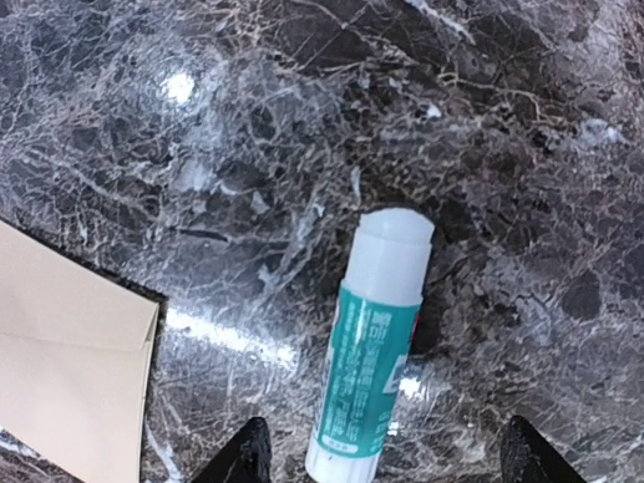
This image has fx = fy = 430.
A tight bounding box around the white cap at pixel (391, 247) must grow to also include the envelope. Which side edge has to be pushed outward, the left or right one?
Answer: left
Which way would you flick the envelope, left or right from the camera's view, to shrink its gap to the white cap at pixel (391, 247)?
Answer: right
